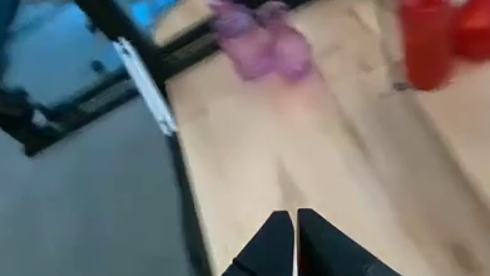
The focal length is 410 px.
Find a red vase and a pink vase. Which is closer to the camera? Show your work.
Red vase: at (484, 20), depth ~ 38.4 cm
Pink vase: at (241, 37), depth ~ 54.1 cm
Comparison: 38.4 < 54.1
Closer to the camera: red vase
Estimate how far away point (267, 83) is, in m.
0.597
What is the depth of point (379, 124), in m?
0.495
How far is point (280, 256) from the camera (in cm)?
7.6
